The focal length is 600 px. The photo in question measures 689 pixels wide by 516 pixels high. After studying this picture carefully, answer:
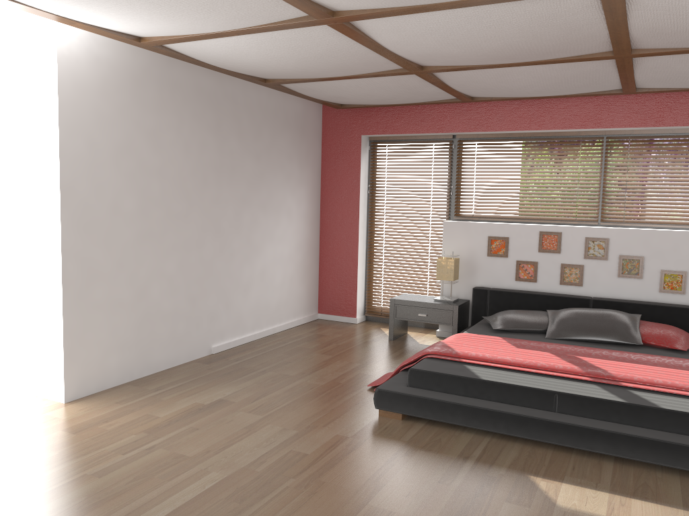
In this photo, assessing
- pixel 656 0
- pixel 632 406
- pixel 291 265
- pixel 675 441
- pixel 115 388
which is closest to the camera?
pixel 656 0

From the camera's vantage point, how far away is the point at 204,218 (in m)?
5.09

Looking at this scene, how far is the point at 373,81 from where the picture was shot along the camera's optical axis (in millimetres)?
4856

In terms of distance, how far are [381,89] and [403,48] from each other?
133cm

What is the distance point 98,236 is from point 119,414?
1220 mm

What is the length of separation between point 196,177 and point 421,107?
2550mm

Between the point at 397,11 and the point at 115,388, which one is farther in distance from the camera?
the point at 115,388

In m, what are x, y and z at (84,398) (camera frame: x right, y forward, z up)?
(-1.78, 4.07, -0.96)

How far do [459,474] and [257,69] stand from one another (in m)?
3.09

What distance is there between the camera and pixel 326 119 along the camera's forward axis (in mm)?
6723

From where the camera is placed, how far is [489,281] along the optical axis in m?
5.92

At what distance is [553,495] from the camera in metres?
2.88

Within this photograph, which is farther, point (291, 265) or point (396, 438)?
point (291, 265)

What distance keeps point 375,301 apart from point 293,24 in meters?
3.97

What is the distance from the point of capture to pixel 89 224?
404cm

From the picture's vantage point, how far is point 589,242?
5478 mm

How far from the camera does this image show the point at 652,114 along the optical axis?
5.26m

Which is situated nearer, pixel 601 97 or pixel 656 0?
pixel 656 0

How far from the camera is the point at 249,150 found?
558 cm

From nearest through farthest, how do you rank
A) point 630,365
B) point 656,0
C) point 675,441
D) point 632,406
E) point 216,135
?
point 656,0 → point 675,441 → point 632,406 → point 630,365 → point 216,135

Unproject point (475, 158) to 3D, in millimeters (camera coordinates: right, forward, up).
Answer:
(1368, 6236, 1044)

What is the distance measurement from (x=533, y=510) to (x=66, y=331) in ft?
9.94

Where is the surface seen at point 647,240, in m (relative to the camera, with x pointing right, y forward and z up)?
(2.67, 5.26, 0.16)
